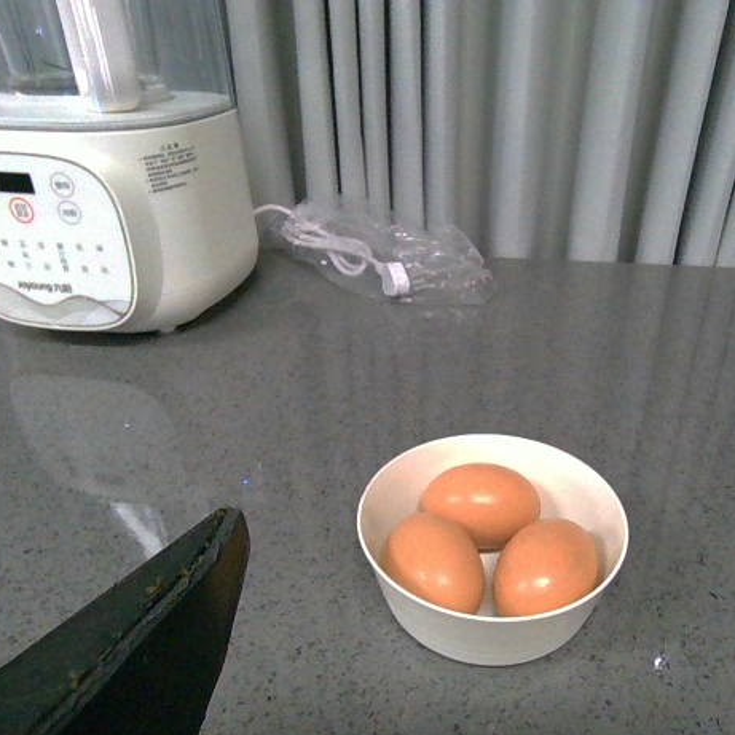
Forward gap along the gripper's axis between gripper tips and the white bowl @ [488, 636]? Use a full sentence. -> Moving straight along its axis, the tool tip reaches the level of the white bowl @ [488, 636] after 0.091m.
Along the approach direction, how far is the egg @ [479, 499] past the fingertips? Use a full sentence. -> The forward distance from the fingertips along the tool axis to the egg @ [479, 499] is 0.153m.
How far above or below the gripper's pointing line does the white bowl @ [488, 636] sit in the in-hand camera? Use a full sentence. -> In the gripper frame, the vertical correction needed to align with the white bowl @ [488, 636] is 0.139m down.
